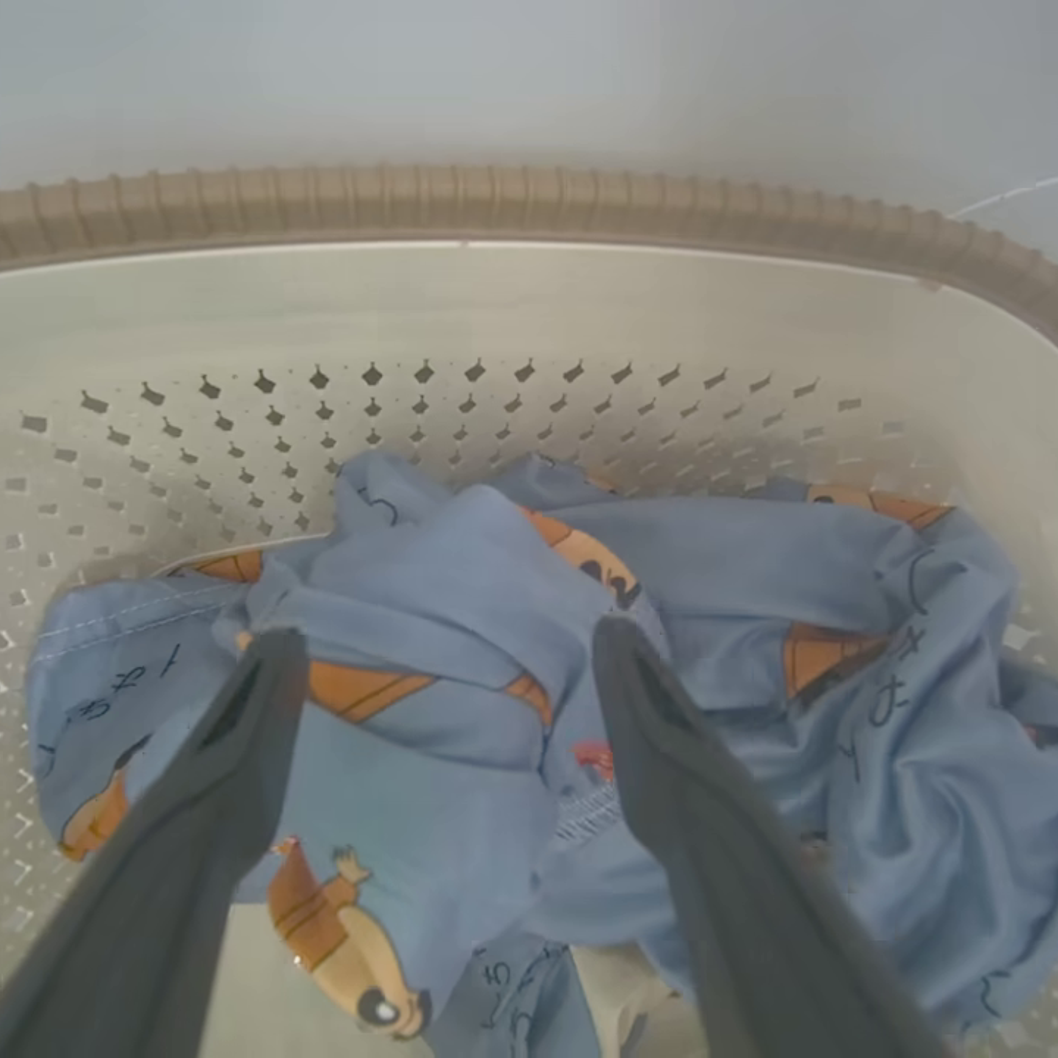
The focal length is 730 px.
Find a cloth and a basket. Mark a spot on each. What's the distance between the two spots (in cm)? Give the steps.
Cloth: at (820, 597), depth ≈ 16.0 cm
Basket: at (37, 394), depth ≈ 13.0 cm
Offset across the image ≈ 16.1 cm
Depth offset = 16.0 − 13.0 = 3.0 cm
Total distance = √(offset across the image² + depth offset²) = √(16.1² + 3.0²) = 16.4 cm
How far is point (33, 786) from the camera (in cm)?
18.0
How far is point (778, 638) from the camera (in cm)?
16.3
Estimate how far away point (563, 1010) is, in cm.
17.9
